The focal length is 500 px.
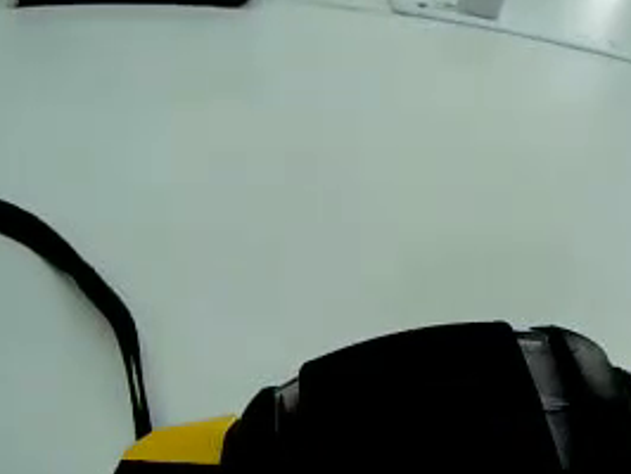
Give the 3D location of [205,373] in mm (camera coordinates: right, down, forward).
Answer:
(-39, 45, 162)

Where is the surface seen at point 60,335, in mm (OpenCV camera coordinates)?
(-94, 35, 162)

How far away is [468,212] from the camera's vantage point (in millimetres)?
235

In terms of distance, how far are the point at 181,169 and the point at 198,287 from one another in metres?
0.071

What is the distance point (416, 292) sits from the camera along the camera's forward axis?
0.196 metres

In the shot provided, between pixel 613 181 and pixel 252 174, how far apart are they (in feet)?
0.703

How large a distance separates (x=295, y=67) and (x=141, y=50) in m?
0.110

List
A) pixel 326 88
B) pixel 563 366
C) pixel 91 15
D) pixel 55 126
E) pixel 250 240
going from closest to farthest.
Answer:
pixel 563 366 < pixel 250 240 < pixel 55 126 < pixel 326 88 < pixel 91 15

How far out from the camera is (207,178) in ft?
0.759

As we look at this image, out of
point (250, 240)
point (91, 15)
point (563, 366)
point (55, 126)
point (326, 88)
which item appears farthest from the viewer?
point (91, 15)

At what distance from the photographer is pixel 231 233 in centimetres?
20.9

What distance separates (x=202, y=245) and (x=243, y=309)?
0.036m

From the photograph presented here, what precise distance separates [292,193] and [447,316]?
0.294 feet

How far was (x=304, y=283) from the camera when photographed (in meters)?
0.194

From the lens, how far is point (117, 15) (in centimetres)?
35.6

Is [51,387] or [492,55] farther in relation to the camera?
[492,55]

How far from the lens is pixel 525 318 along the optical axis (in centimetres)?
18.9

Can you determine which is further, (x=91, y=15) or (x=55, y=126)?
(x=91, y=15)

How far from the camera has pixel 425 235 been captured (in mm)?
220

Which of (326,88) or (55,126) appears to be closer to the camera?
(55,126)

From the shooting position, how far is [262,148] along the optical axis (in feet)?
0.828

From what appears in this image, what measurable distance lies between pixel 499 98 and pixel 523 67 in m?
0.080

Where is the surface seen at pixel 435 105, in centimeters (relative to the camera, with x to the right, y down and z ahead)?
(7.4, -8.4, 30.6)
